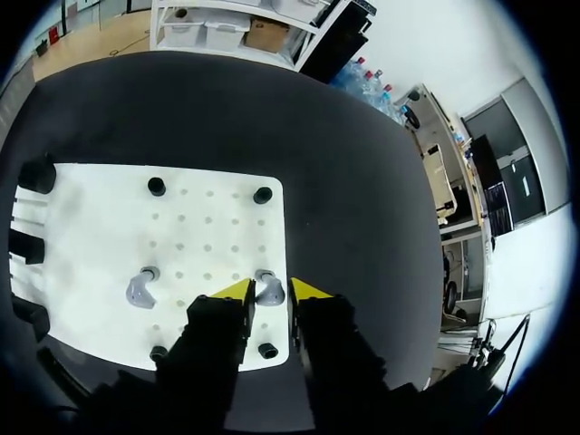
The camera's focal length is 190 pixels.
How far does the camera sit from the lavender earbud at (269, 289)? No need to be exact. -> Roughly 4 in
How far does the camera sit from point (399, 112)? No need to be exact. -> Roughly 48 in
How far does the camera sit from point (273, 185)? No need to be exact. -> Roughly 6 in
How far does the camera sit from point (348, 285)? No need to be exact. -> Roughly 7 in
